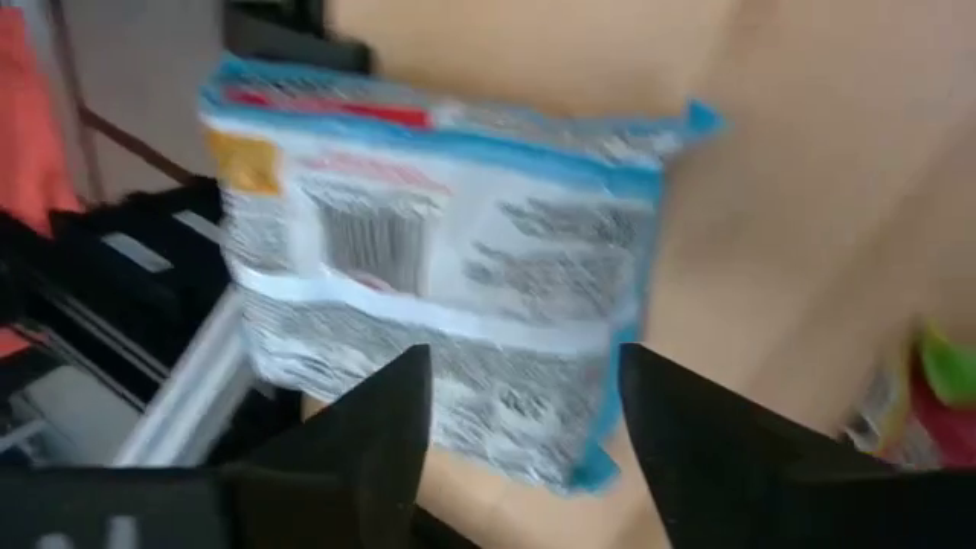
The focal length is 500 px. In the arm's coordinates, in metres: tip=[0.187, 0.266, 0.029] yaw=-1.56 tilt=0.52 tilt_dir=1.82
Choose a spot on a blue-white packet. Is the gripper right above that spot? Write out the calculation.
Blue-white packet: pixel (443, 290)
Spot straight below the gripper: (550, 339)
Offset right in the image ≈ -0.026 m
Offset up in the image ≈ 0.008 m
Image right, in the arm's axes = (cos(yaw), sin(yaw)) = (cos(-1.56), sin(-1.56)) = (0.011, -1.000)
Image up, in the arm's axes = (-sin(yaw), cos(yaw)) = (1.000, 0.011)
Move = offset right * image right + offset up * image up = -0.026 * (0.011, -1.000) + 0.008 * (1.000, 0.011) = (0.008, 0.026) m
Goal = tip + move = (0.187, 0.266) + (0.008, 0.026) = (0.195, 0.292) m
Distance to move = sqrt(0.008^2 + 0.026^2) = 0.027 m
Lined up (within 0.02 m)? 0.027 >= 0.02, so no
